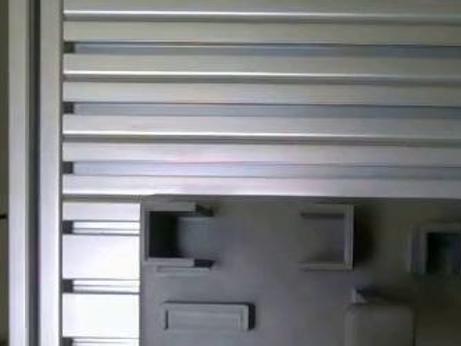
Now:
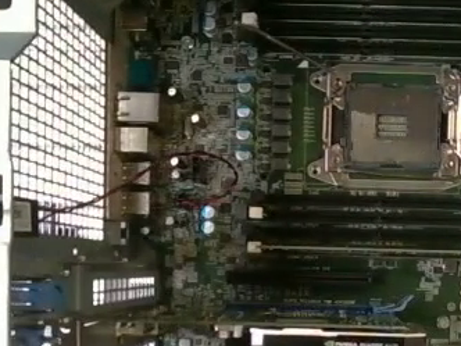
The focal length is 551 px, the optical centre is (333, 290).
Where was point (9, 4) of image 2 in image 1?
out of view
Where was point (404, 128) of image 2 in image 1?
out of view
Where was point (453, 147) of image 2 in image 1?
out of view
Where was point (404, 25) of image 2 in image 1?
out of view
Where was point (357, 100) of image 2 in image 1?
out of view
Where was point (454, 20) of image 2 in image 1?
out of view
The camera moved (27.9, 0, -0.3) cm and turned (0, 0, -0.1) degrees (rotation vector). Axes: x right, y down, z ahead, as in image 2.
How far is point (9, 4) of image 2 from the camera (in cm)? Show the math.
Same point in image 1: out of view, so can't triangulate
Estimated depth: about 20.6 cm
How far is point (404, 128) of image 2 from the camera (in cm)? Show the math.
Same point in image 1: out of view, so can't triangulate
Estimated depth: about 34.0 cm
